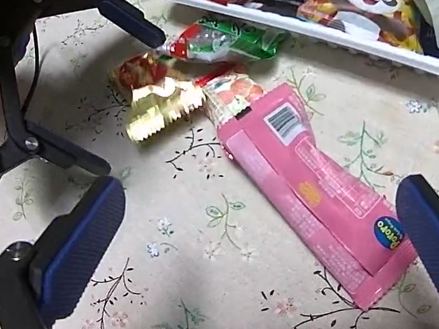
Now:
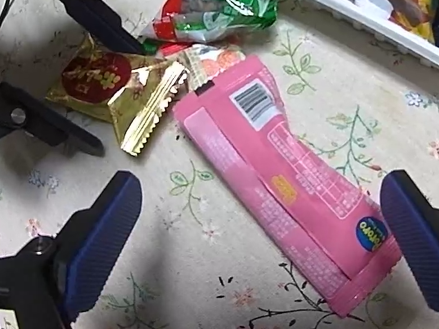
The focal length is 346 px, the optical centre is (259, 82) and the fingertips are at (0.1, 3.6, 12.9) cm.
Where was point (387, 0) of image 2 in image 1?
[373, 23]
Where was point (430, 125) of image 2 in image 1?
[432, 127]
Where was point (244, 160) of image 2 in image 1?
[276, 171]
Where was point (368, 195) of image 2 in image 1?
[384, 198]
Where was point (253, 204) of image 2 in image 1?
[284, 209]
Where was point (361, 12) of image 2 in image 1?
[352, 39]
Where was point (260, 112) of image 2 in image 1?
[289, 129]
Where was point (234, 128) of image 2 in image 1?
[268, 145]
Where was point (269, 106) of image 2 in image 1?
[296, 124]
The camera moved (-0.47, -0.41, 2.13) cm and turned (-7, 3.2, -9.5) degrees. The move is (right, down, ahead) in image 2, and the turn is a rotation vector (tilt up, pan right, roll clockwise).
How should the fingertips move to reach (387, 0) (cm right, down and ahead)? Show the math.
In image 1: (373, 23)
Lens distortion: too large to triangulate
Depth by eye ≈ 17.2 cm
Right of the camera ≈ 6.8 cm
Down from the camera ≈ -4.4 cm
From the fingertips = (right, down, depth) - fingertips = (6.8, -4.4, 17.2) - (0.1, 3.6, 12.9) = (6.7, -8.0, 4.3) cm
Between the fingers? no
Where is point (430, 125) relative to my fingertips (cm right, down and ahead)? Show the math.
In image 1: (432, 127)
Lens distortion: significant, but it mostly cancels in the depth
Corrected for the turn = (432, 127) rotated by (7, -3.2, 9.5) degrees = (401, 109)
Parallax in x = 401 - 430 = -29 px
Pixels from centre = 401 - 259 = 142 px
Depth = (focal length * move right - pixels from centre * move ahead) / parallax = (346 * (-0.47) - 142 * 2.13) / (-29) = (-162.62 - 302.46) / (-29) = -465.08 / (-29) = 16.0 cm
Right of the camera ≈ 8.7 cm
Down from the camera ≈ 2.2 cm
From the fingertips = (right, down, depth) - fingertips = (8.7, 2.2, 16.0) - (0.1, 3.6, 12.9) = (8.6, -1.4, 3.1) cm
Between the fingers? no
